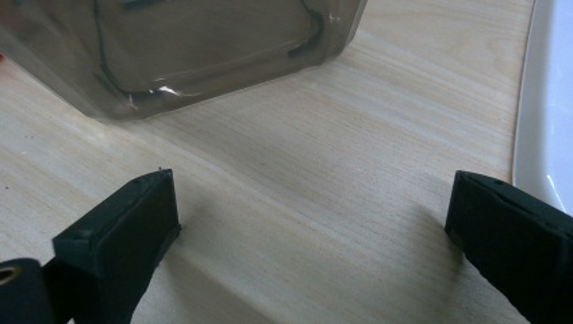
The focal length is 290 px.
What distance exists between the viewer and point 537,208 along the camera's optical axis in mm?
63

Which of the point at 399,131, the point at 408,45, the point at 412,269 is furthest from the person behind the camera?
the point at 408,45

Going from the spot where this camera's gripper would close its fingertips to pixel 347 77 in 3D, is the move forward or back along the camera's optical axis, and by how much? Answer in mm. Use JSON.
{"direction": "forward", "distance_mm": 19}

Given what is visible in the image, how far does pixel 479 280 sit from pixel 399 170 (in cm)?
4.3

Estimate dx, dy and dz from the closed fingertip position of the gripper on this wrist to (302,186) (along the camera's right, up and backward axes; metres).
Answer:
(-0.003, -0.003, 0.006)

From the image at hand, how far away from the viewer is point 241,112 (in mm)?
122

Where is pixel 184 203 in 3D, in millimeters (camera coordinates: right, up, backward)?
(-36, -15, -104)

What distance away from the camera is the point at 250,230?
10.0 centimetres

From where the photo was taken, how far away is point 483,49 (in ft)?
0.46

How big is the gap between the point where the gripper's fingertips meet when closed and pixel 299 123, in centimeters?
2.4

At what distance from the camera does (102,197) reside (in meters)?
0.10

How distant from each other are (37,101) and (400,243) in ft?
0.51

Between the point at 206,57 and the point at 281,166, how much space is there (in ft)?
0.21

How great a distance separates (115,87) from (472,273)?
145 millimetres

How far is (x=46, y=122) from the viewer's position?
0.12 meters

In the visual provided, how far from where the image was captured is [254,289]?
3.58 inches

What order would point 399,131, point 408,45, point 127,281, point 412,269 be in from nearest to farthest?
point 127,281
point 412,269
point 399,131
point 408,45

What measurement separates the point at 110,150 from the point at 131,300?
2.78 inches

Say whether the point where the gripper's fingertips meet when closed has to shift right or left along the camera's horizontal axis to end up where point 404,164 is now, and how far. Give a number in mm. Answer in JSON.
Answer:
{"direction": "right", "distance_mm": 36}

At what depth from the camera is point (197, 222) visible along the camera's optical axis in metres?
0.10

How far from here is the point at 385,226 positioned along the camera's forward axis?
0.329 ft

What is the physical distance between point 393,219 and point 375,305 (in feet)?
0.09

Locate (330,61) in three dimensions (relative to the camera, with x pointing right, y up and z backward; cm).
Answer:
(2.0, 4.6, -13.5)

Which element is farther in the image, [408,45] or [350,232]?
[408,45]

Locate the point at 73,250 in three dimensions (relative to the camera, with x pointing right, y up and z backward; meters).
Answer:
(-0.038, -0.016, -0.052)

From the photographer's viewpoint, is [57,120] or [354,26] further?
[354,26]
